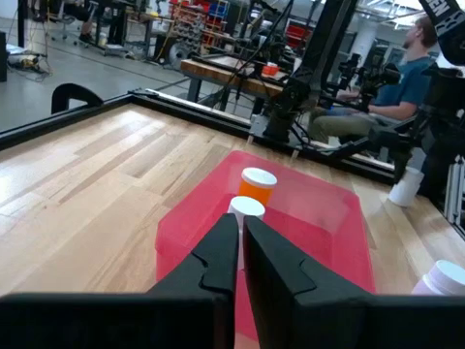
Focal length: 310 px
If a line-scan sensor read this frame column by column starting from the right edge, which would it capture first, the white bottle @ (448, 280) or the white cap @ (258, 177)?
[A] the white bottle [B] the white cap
A
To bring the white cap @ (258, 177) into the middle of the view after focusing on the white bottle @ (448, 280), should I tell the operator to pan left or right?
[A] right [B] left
B
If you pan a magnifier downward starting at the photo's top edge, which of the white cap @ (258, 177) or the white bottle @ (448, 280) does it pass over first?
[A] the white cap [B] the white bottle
A
